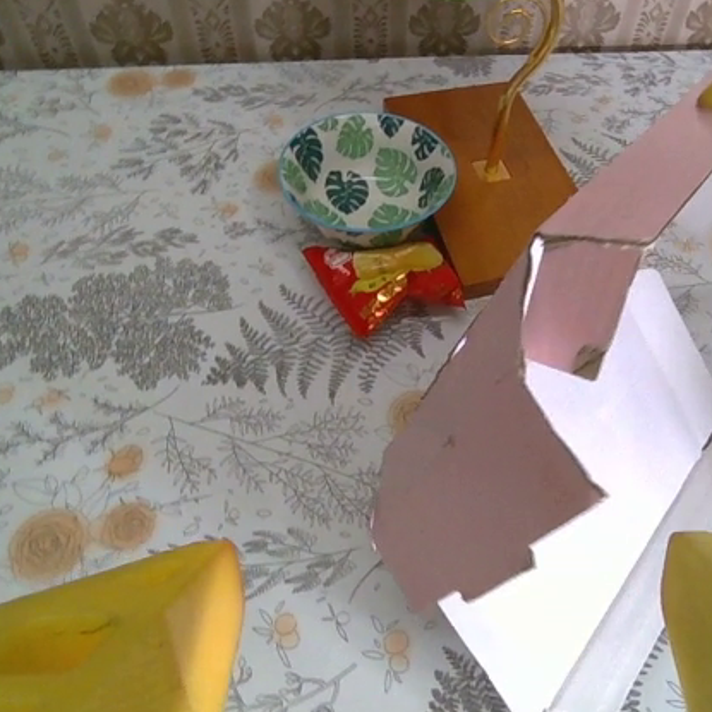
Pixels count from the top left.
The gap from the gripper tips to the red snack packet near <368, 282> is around thirty-five centimetres.
